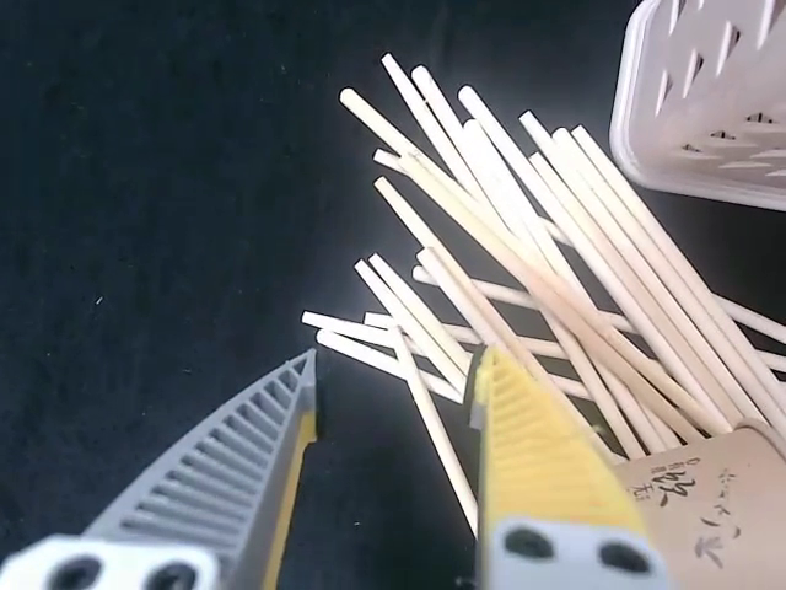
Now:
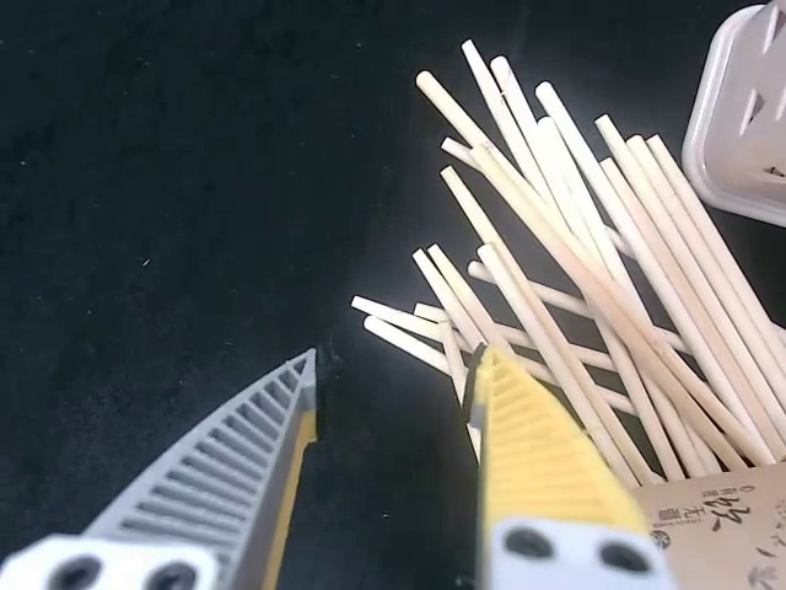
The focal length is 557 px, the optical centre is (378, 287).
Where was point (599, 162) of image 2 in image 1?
[528, 158]
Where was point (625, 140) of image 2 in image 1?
[550, 134]
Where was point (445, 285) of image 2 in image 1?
[389, 292]
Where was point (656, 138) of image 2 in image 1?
[580, 128]
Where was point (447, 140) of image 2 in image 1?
[378, 152]
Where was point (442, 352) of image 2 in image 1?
[395, 357]
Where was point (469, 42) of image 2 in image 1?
[388, 55]
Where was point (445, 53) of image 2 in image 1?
[365, 68]
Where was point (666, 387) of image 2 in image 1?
[616, 369]
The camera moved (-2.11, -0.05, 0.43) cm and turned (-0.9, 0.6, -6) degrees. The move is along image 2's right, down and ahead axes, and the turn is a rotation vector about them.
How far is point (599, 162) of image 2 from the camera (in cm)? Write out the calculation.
Match in image 1: (528, 158)
Lens distortion: small
Without the rotation = (528, 158) rotated by (0.9, -0.6, 6) degrees = (535, 165)
Shift in x = 535 - 599 = -64 px
Pixels from centre = 535 - 378 = 157 px
Depth = (focal length * move right - pixels from centre * move ahead) / shift = (557 * (-2.11) - 157 * 0.43) / (-64) = (-1175.27 - 67.51) / (-64) = -1242.78 / (-64) = 19.4 cm
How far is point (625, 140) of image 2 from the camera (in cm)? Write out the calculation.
Match in image 1: (550, 134)
Lens distortion: small
Without the rotation = (550, 134) rotated by (0.9, -0.6, 6) degrees = (560, 144)
Shift in x = 560 - 625 = -65 px
Pixels from centre = 560 - 378 = 182 px
Depth = (focal length * move right - pixels from centre * move ahead) / shift = (557 * (-2.11) - 182 * 0.43) / (-65) = (-1175.27 - 78.26) / (-65) = -1253.53 / (-65) = 19.3 cm
